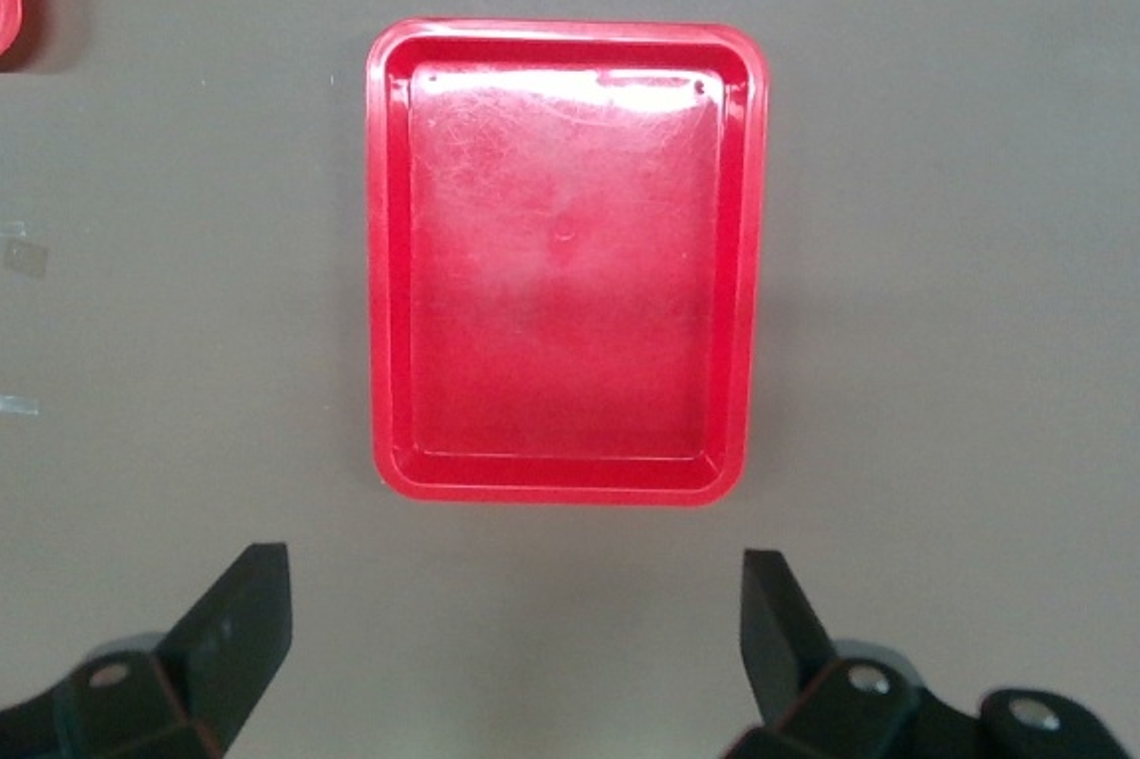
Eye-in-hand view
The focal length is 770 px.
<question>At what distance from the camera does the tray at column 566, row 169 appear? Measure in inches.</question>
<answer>21.3</answer>
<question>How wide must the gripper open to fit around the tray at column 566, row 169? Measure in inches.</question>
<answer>10.5</answer>
